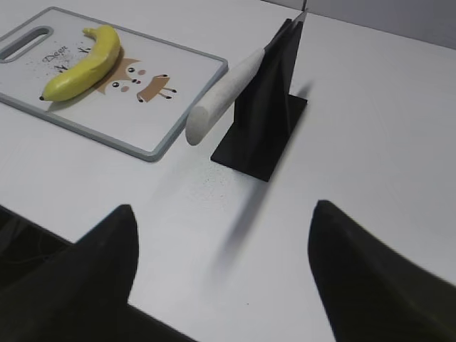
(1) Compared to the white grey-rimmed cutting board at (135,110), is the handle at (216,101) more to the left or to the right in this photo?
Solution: Right.
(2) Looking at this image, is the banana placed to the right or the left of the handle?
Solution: Left.
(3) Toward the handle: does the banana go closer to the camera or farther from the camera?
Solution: Closer.
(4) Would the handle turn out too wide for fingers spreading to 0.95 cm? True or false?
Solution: True.
